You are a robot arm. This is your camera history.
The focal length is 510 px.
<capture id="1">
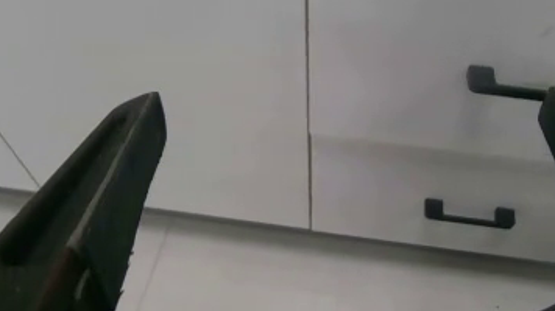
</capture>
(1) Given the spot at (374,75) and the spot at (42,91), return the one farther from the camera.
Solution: the spot at (42,91)
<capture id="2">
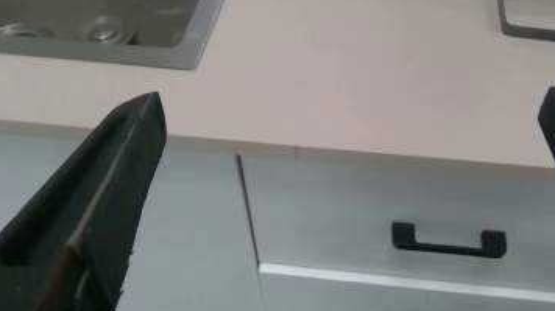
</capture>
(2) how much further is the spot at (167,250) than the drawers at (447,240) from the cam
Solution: 0.087 meters
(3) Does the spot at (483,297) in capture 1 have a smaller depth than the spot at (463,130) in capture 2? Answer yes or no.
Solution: no
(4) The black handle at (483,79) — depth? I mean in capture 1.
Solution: 0.399 meters
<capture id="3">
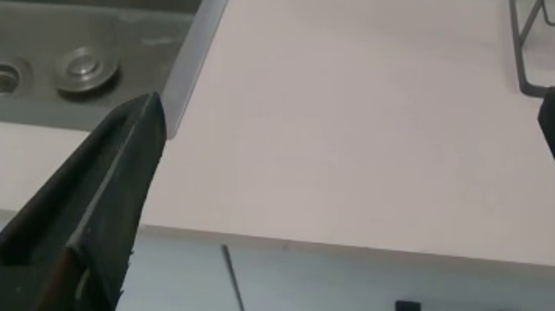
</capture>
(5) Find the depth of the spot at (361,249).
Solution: 0.303 meters
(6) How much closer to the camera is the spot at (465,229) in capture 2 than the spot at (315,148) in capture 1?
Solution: 0.093 meters
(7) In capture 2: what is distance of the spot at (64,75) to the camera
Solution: 0.406 meters
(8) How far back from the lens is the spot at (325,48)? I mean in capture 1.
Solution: 0.422 meters
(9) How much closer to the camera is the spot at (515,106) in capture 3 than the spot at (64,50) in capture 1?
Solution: 0.117 meters
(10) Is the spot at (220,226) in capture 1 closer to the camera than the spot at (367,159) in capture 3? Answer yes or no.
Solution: no
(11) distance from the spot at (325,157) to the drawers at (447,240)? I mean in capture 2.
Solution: 0.182 meters
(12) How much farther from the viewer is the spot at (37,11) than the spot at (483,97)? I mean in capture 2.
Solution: 0.385 meters
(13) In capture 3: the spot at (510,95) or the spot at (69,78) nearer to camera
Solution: the spot at (510,95)
